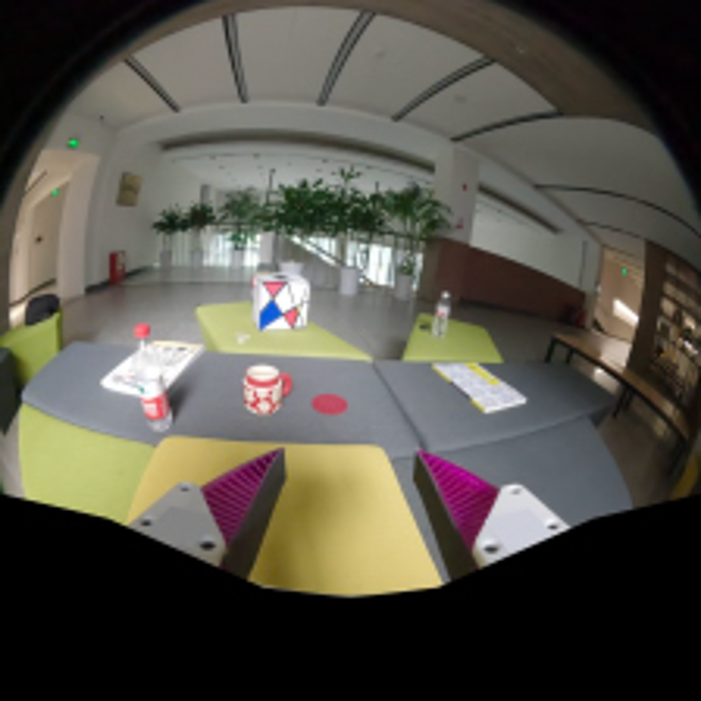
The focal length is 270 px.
Q: Which is nearer in depth, point (176,242) or point (361,142)?
A: Comparing how far point (176,242) and point (361,142) are from the camera, the nearer is point (361,142).
Q: Find a small bottle and give the pixel. Not visible? Then just say 'absent'.
A: (442,314)
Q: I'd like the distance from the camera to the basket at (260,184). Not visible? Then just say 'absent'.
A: absent
Q: Given point (521,292) and point (179,327), return the one farther from the camera.
A: Comparing point (179,327) and point (521,292), the more distant object is point (521,292).
Q: Point (142,336) and the red coaster at (333,402): which one is nearer to the camera? Not visible? Then just say 'absent'.
A: For point (142,336) versus the red coaster at (333,402), closer to the camera is point (142,336).
